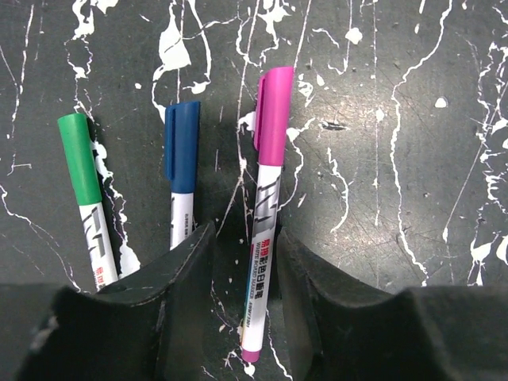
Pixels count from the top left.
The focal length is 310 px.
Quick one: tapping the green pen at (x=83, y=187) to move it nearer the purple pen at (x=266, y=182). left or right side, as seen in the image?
Left
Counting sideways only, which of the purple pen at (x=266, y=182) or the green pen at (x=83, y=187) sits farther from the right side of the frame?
The green pen
